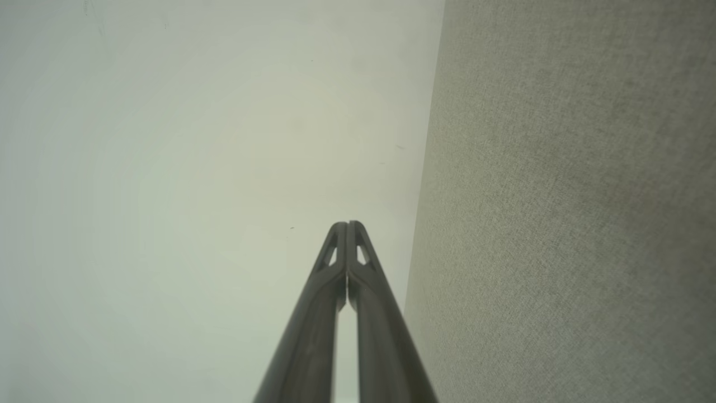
less depth (the surface at (384,151) vs the surface at (642,382)): the surface at (642,382)
camera range to the surface at (387,19): 43.4 cm
the surface at (445,243) z-depth: 32.3 cm
far object the surface at (265,26) vs the surface at (584,329): the surface at (265,26)
the surface at (558,162) distance to camera: 15.7 cm
the surface at (445,243)–the surface at (584,329) distance: 18.2 cm
